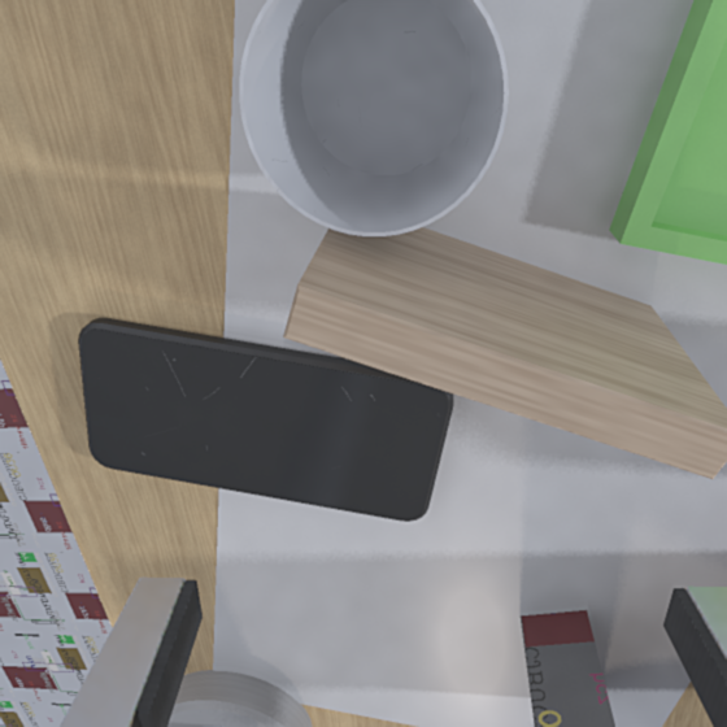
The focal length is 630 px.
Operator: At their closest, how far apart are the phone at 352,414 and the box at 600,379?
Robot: Approximately 0.037 m.
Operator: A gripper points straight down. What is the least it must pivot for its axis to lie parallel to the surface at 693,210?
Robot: Approximately 90 deg.
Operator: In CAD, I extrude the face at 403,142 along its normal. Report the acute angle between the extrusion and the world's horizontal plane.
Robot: Approximately 90 deg.
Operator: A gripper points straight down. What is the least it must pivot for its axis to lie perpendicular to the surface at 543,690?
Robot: Approximately 90 deg.
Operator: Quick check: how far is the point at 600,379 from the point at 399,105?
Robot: Approximately 0.102 m.
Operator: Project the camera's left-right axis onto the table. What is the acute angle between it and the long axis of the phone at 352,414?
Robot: Approximately 8 deg.
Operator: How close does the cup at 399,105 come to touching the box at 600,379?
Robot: Approximately 0.005 m.
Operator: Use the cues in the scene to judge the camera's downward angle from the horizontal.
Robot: Approximately 61 deg.
